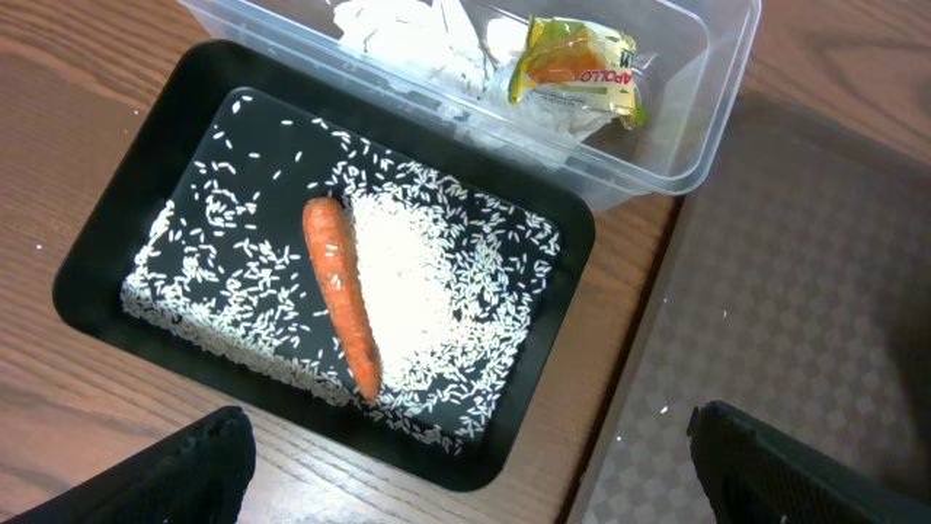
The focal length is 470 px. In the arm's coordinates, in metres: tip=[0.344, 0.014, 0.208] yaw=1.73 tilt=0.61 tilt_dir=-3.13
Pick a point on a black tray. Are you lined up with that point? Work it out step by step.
Black tray: at (221, 67)
Where the gripper would land if lowered vertically: (431, 361)
Offset right in the image ≈ -0.139 m
Offset up in the image ≈ 0.184 m
Image right, in the arm's axes = (cos(yaw), sin(yaw)) = (cos(1.73), sin(1.73)) = (-0.159, 0.987)
Image up, in the arm's axes = (-sin(yaw), cos(yaw)) = (-0.987, -0.159)
Move = offset right × image right + offset up × image up = -0.139 × (-0.159, 0.987) + 0.184 × (-0.987, -0.159) = (-0.160, -0.166) m
New position = tip + move = (0.344, 0.014) + (-0.160, -0.166) = (0.184, -0.152) m
Length of the move = √((-0.160)² + (-0.166)²) = 0.231 m
Lined up (within 0.02 m)? 0.231 ≥ 0.02, so no
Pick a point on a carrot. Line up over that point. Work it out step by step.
Carrot: at (328, 235)
Where the gripper would land if lowered vertically: (431, 361)
Offset right in the image ≈ -0.065 m
Offset up in the image ≈ 0.076 m
Image right, in the arm's axes = (cos(yaw), sin(yaw)) = (cos(1.73), sin(1.73)) = (-0.159, 0.987)
Image up, in the arm's axes = (-sin(yaw), cos(yaw)) = (-0.987, -0.159)
Move = offset right × image right + offset up × image up = -0.065 × (-0.159, 0.987) + 0.076 × (-0.987, -0.159) = (-0.065, -0.076) m
New position = tip + move = (0.344, 0.014) + (-0.065, -0.076) = (0.279, -0.062) m
Length of the move = √((-0.065)² + (-0.076)²) = 0.100 m
Lined up before moving (within 0.02 m)? 0.100 ≥ 0.02, so no
